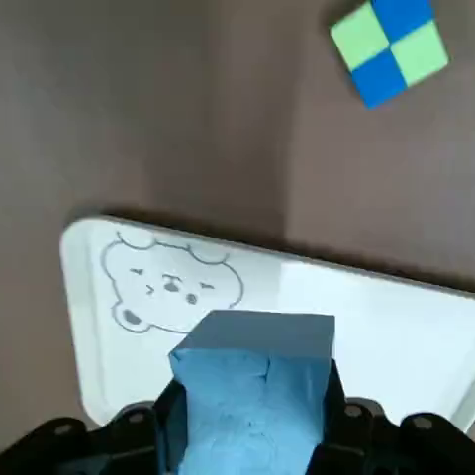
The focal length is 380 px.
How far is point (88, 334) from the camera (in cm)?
30.4
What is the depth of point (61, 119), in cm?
22.9
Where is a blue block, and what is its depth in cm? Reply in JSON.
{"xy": [378, 79], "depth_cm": 17.6}
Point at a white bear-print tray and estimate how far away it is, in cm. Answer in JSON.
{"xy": [421, 346], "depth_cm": 26.7}
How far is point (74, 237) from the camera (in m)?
0.256
